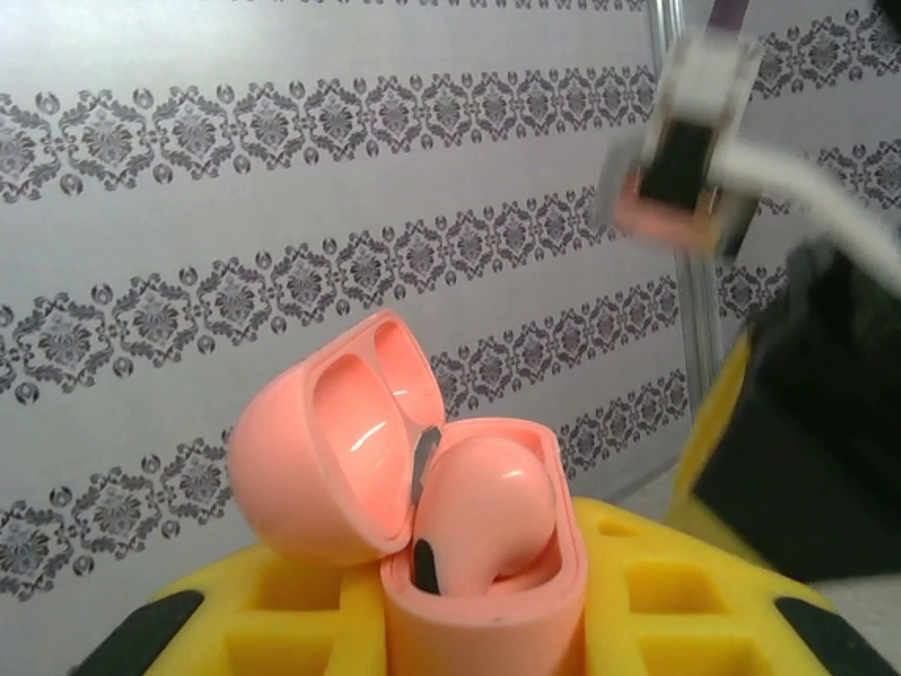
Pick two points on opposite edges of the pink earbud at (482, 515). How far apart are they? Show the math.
Real size ≈ 1.4 cm
Opposite edges: (415, 515), (554, 515)
Size in pixels = 554 − 415 = 139 px
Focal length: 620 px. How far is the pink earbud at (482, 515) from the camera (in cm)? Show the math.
Depth = focal length × real size / size in pixels = 620 × 1.4 / 139 = 6.2 cm
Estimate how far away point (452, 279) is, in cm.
62.5
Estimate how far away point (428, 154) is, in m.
0.600
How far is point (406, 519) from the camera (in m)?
0.065
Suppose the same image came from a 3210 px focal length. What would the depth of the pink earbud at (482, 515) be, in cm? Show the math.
Depth = focal length × real size / size in pixels = 3210 × 1.4 / 139 = 32.3 cm
